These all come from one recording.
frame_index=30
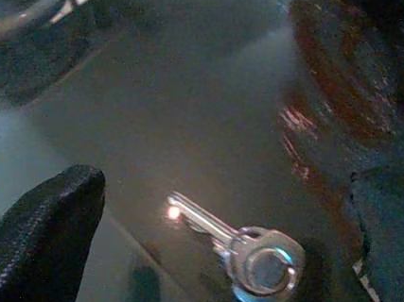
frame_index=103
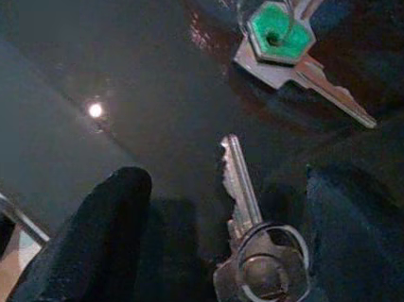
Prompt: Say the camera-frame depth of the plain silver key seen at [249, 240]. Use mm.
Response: The plain silver key seen at [249, 240] sits about 107mm away.

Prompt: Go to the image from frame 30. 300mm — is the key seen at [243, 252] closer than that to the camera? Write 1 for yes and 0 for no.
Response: 1

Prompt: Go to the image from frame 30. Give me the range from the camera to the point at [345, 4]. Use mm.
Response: Roughly 204mm.

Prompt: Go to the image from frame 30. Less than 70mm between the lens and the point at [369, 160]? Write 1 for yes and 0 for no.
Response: 0

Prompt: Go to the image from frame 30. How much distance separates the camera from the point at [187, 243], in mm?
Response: 146mm or so.

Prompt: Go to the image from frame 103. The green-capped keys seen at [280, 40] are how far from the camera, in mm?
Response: 141mm, roughly.

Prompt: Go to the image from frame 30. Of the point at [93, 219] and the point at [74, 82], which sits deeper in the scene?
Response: Looks like the point at [74, 82].

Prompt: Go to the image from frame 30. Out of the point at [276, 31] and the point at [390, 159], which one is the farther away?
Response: The point at [276, 31] is farther.

